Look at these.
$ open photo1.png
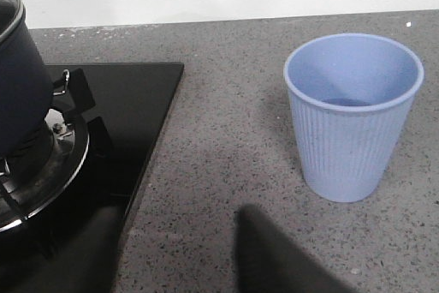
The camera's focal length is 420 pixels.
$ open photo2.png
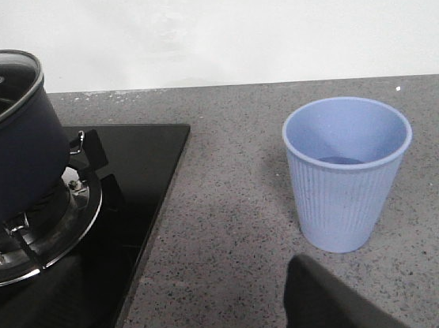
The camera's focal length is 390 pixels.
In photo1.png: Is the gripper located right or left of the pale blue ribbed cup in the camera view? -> left
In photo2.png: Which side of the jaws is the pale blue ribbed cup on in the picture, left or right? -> right
